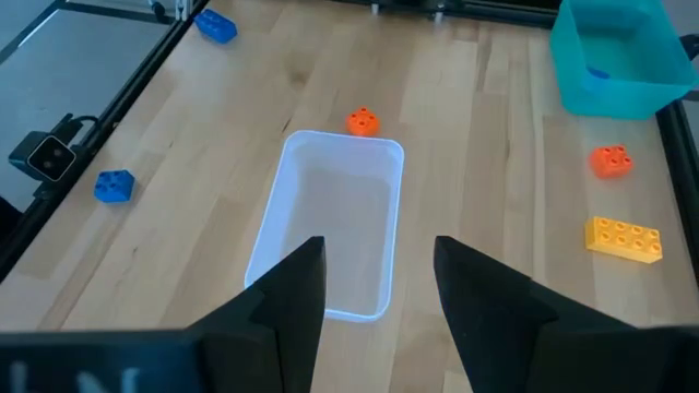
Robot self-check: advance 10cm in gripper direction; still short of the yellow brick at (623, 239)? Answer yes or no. yes
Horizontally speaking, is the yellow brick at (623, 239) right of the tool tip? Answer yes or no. yes
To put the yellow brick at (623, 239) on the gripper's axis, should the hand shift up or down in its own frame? down
